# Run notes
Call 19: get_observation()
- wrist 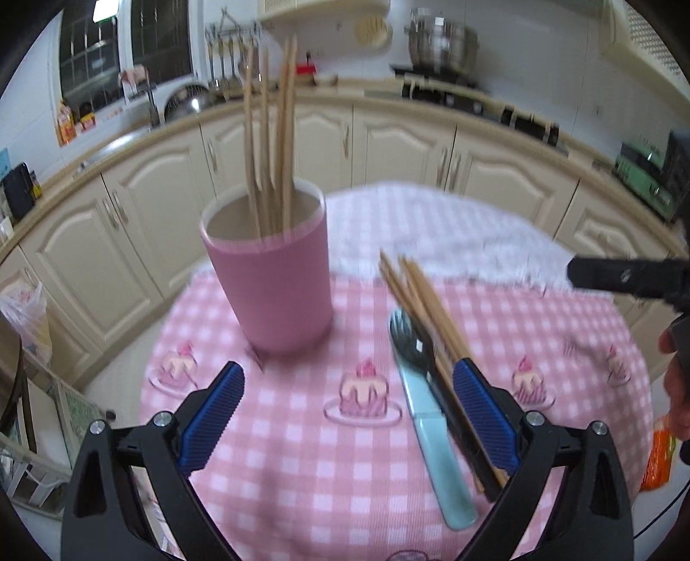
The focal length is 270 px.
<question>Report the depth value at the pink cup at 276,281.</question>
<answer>Approximately 5.8 inches</answer>
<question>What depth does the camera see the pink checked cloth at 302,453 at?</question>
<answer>Approximately 6.0 inches</answer>
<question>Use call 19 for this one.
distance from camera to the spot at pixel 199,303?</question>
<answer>Approximately 9.4 inches</answer>
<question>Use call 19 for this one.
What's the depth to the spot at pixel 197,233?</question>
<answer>Approximately 40.7 inches</answer>
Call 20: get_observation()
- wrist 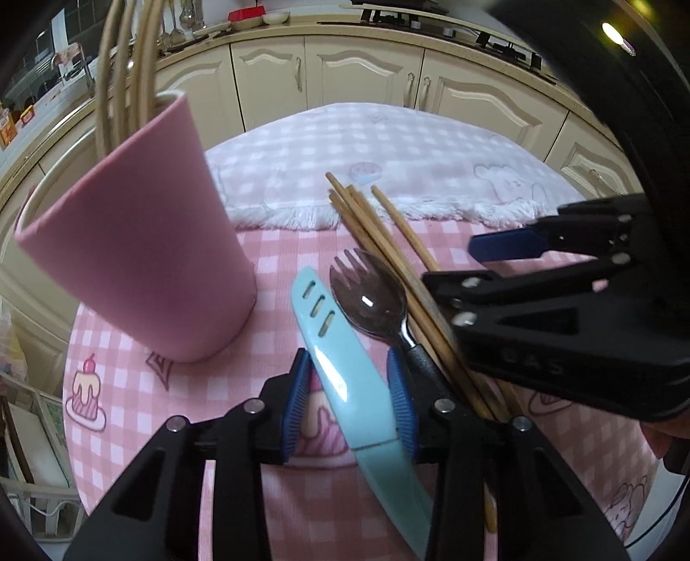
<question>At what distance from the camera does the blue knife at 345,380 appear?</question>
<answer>Approximately 4.5 inches</answer>
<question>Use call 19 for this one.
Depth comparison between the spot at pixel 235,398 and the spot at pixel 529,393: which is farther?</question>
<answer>The spot at pixel 529,393</answer>
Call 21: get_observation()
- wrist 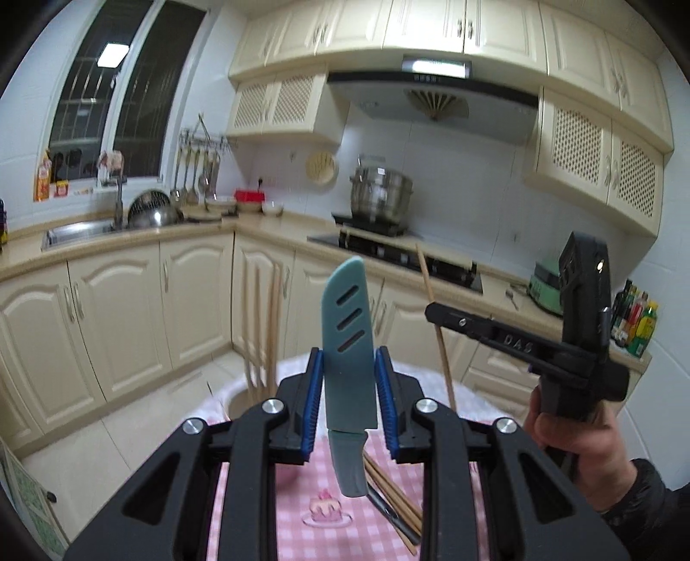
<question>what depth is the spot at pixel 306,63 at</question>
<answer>Approximately 42.6 inches</answer>
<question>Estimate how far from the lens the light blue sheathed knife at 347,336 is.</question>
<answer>Approximately 4.7 inches</answer>
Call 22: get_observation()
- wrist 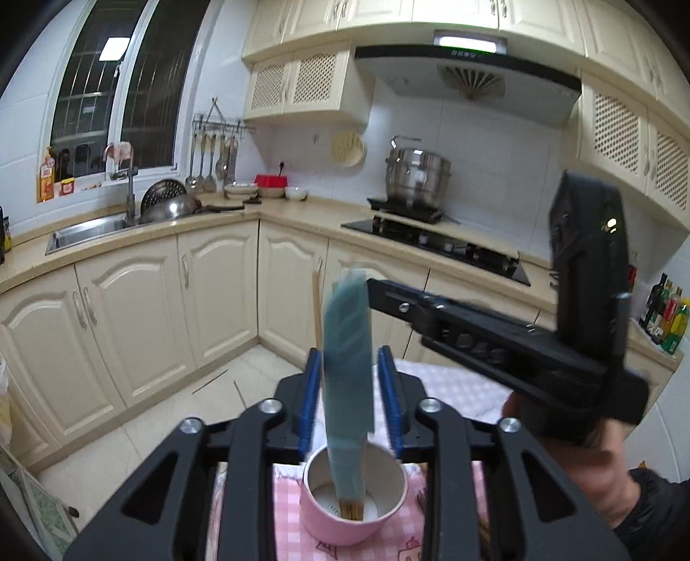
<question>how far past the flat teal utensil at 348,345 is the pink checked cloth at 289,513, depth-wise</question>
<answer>Approximately 3.2 inches</answer>
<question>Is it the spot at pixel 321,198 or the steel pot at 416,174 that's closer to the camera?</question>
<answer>The steel pot at 416,174</answer>
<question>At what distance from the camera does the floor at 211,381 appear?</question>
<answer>Approximately 45.8 inches</answer>
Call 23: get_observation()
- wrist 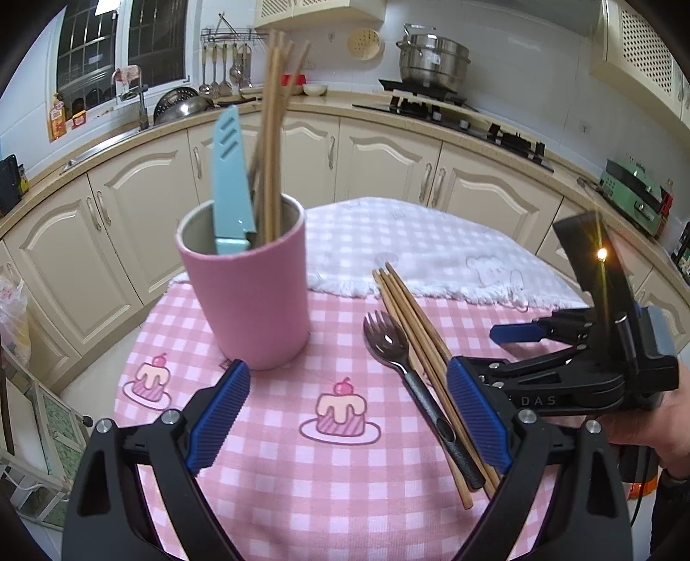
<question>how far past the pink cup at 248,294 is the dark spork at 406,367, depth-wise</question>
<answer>Approximately 2.5 inches</answer>
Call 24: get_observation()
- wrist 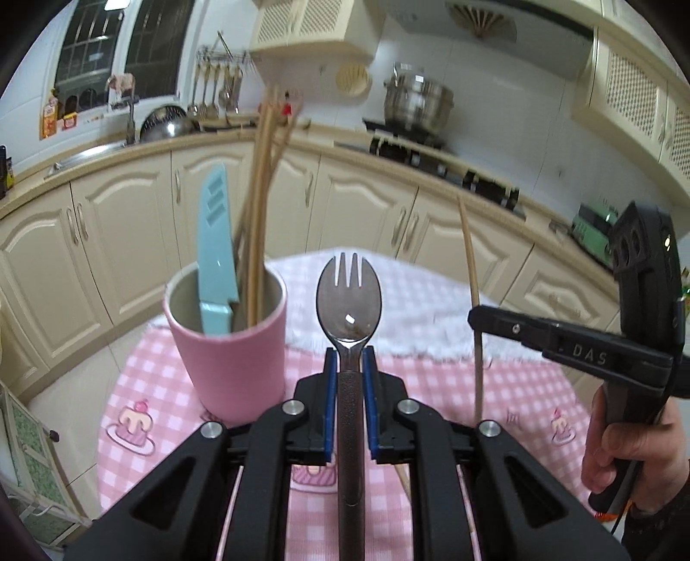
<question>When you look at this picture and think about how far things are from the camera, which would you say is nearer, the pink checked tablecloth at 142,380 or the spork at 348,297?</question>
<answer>The spork</answer>
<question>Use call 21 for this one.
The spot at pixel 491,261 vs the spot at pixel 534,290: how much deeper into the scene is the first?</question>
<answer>Approximately 13.0 inches</answer>
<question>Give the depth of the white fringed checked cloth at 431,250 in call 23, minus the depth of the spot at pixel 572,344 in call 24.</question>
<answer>8.9 inches</answer>
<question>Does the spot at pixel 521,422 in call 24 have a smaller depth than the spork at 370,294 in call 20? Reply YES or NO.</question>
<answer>NO</answer>
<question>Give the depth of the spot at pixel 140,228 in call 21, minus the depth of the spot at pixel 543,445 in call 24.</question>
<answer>27.1 inches</answer>
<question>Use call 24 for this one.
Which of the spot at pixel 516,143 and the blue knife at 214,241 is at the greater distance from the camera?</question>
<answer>The spot at pixel 516,143</answer>
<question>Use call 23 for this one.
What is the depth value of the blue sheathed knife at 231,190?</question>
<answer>Approximately 6.2 inches</answer>
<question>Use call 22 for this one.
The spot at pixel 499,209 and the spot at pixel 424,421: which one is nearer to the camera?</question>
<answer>The spot at pixel 424,421</answer>
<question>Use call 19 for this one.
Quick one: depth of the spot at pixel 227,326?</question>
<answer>Approximately 8.8 inches</answer>
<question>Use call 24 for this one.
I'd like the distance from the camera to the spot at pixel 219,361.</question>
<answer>Approximately 5.2 inches</answer>
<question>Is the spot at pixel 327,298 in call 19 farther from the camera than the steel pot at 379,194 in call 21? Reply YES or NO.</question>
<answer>NO</answer>
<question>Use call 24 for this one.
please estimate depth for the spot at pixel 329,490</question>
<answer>Approximately 6.2 inches</answer>
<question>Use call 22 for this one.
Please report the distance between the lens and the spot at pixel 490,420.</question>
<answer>Approximately 13.4 inches</answer>
